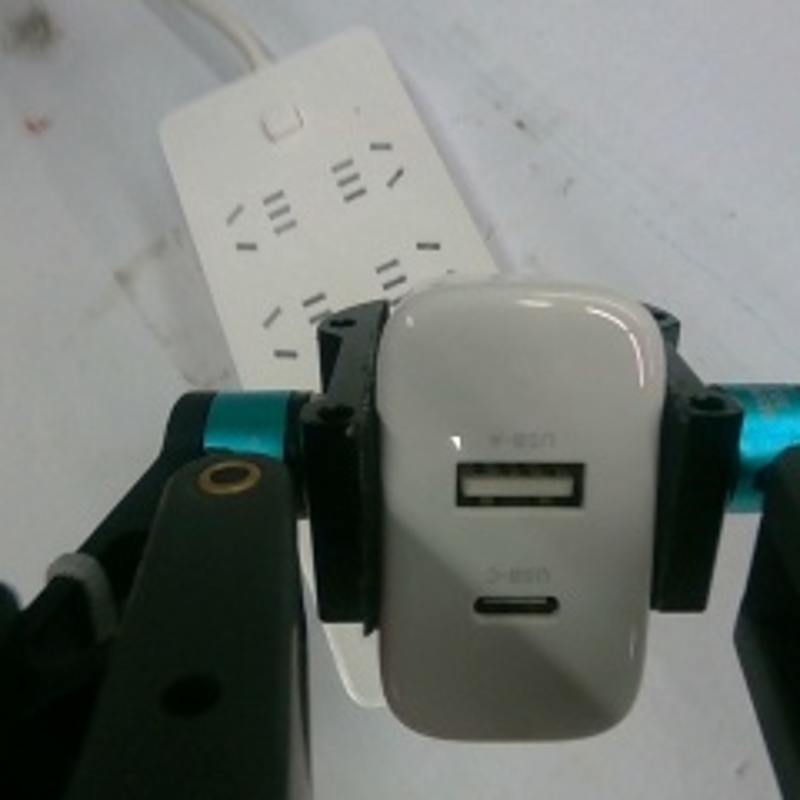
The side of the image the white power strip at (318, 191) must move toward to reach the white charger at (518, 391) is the right.
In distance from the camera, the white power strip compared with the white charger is farther.
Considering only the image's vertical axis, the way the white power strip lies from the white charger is up.
